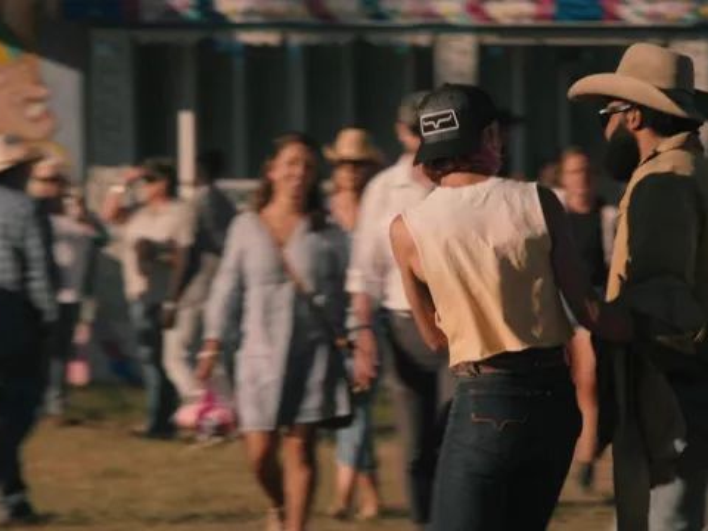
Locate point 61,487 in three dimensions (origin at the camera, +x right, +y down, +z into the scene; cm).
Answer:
(-158, 120, 2560)

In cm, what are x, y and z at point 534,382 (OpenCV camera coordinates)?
(48, 31, 1264)

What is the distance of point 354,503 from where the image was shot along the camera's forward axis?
2378 centimetres

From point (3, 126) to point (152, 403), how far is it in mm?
6900

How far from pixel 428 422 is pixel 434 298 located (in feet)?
23.0

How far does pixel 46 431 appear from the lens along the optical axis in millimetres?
30959

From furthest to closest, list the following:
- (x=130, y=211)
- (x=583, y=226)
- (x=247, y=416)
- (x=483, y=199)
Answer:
(x=130, y=211) > (x=583, y=226) > (x=247, y=416) > (x=483, y=199)

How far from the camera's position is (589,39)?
123 ft

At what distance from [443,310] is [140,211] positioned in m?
18.7

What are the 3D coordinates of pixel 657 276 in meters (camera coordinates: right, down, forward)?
(0.83, 0.03, 12.96)

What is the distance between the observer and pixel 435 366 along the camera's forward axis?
65.0 feet

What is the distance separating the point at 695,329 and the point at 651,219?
37cm

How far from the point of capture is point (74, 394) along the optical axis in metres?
34.9

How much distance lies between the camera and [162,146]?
38.4 m

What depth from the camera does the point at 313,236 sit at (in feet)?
66.9

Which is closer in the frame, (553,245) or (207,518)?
(553,245)

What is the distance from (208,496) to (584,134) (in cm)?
1497

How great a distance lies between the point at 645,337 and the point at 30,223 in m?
9.78

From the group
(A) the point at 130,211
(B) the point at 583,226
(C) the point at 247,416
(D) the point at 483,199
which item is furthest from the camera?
(A) the point at 130,211

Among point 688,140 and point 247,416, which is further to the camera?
point 247,416

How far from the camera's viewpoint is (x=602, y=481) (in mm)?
25347

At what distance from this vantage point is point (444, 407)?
1956 centimetres
